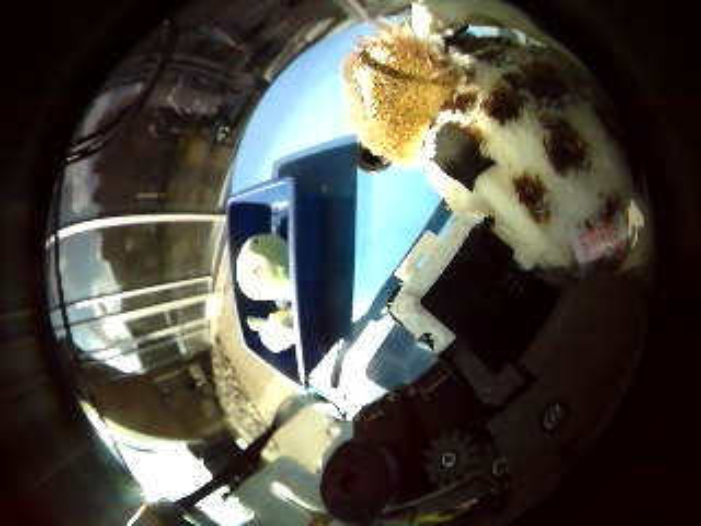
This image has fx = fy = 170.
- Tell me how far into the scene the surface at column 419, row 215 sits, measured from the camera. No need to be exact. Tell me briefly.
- That's 9 inches.
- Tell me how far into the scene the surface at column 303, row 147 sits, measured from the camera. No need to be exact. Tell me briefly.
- That's 13 inches.
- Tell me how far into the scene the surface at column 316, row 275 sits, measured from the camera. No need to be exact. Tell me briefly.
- That's 12 inches.
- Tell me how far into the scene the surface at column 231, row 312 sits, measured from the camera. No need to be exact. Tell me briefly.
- That's 89 inches.
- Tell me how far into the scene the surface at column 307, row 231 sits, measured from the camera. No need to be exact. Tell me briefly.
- That's 11 inches.
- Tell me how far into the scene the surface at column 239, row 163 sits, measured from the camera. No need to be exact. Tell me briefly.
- That's 18 inches.
